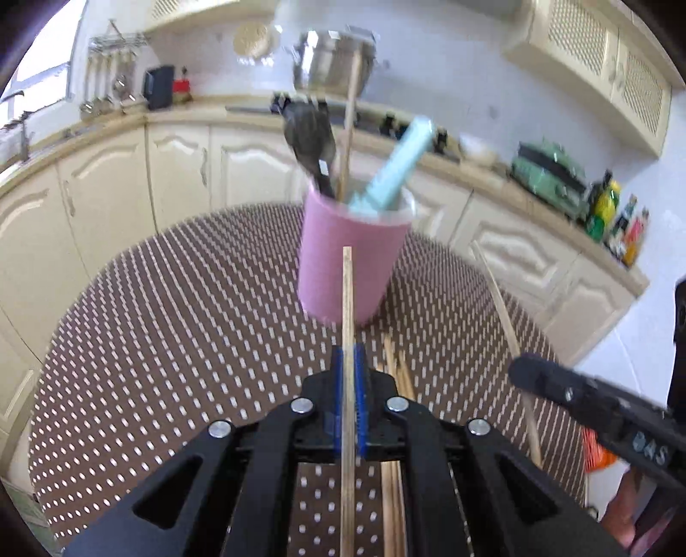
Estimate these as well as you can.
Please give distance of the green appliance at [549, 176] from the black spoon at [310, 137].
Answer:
0.816m
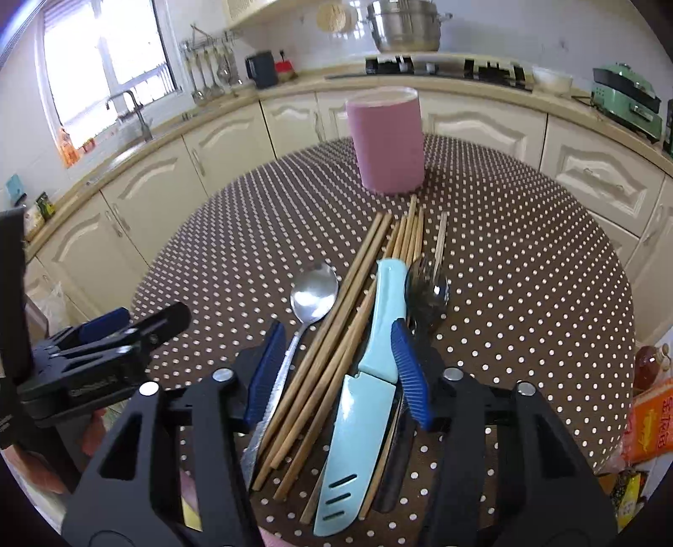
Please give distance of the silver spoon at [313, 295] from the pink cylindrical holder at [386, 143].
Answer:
0.171m
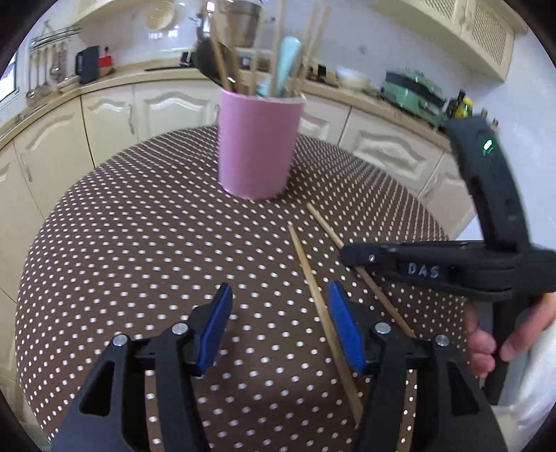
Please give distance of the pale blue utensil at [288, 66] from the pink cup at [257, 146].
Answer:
0.108m
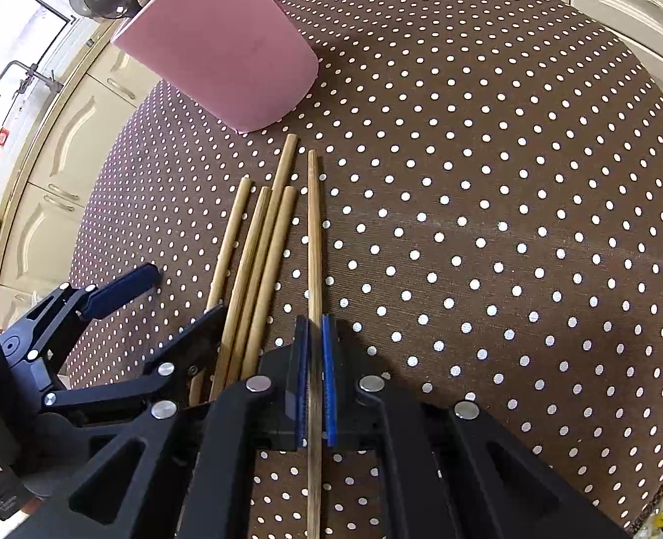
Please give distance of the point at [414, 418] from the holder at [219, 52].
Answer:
0.161m
